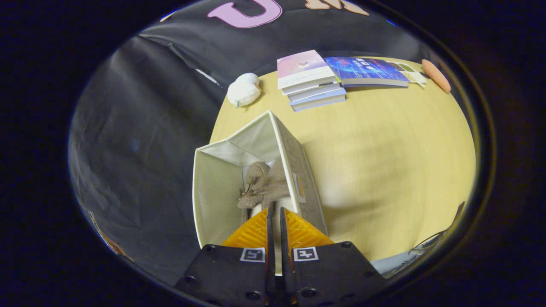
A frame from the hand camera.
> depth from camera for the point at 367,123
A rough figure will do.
Approximately 29 centimetres
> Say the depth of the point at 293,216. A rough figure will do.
Approximately 12 centimetres
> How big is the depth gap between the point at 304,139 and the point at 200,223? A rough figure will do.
Approximately 14 centimetres
